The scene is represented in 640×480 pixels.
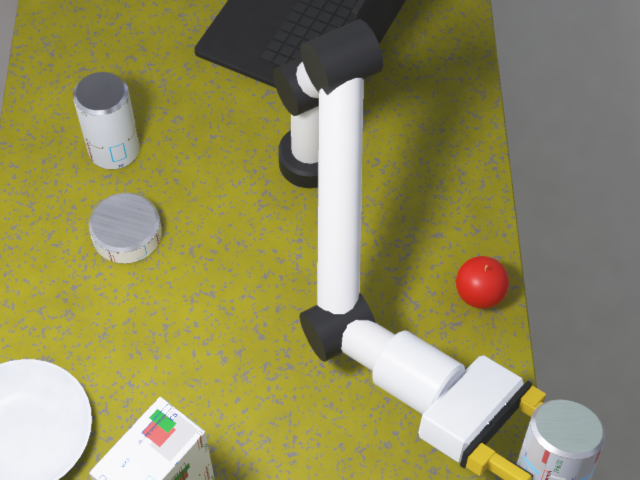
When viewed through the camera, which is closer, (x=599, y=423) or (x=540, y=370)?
(x=599, y=423)

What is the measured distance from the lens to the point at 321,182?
4.144 feet

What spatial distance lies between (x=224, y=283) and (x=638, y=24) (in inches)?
55.93

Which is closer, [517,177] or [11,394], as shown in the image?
[11,394]

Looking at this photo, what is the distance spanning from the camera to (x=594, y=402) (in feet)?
6.738

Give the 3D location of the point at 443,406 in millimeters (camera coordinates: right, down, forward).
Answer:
(126, 170, 1214)

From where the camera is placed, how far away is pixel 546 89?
94.65 inches

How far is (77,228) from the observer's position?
1.462 metres

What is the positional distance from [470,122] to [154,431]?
633 mm

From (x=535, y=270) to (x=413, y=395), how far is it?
1003 mm

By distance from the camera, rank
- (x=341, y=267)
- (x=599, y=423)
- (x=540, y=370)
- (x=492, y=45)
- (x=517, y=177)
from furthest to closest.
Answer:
(x=517, y=177)
(x=540, y=370)
(x=492, y=45)
(x=341, y=267)
(x=599, y=423)

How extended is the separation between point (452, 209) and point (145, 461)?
539mm

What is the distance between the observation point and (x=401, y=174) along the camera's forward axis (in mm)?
1508

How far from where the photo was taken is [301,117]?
4.578 feet

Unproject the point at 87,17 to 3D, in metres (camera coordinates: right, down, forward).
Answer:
(-0.321, -0.307, 1.637)

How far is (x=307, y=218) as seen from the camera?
147.3 centimetres

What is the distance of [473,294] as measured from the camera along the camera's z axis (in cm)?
137.2
